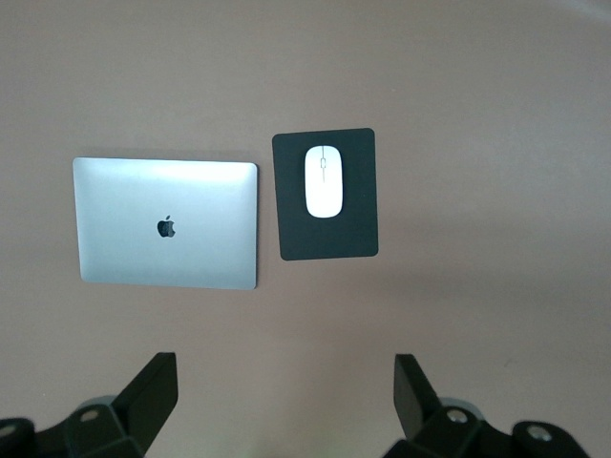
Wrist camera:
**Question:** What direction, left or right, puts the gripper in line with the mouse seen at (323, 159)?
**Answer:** right

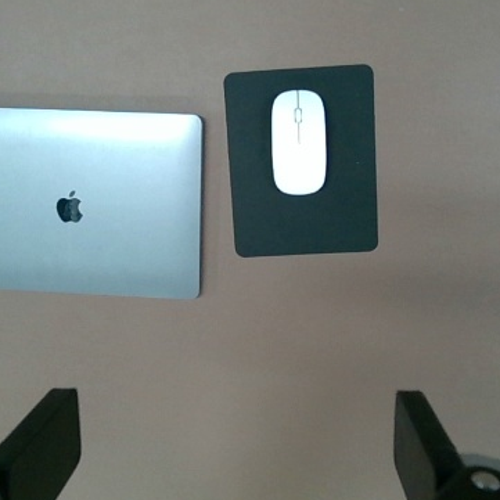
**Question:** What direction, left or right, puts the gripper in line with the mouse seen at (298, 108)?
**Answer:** right

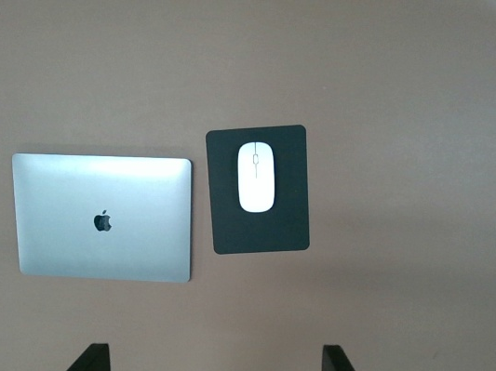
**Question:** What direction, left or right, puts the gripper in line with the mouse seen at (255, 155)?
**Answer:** right

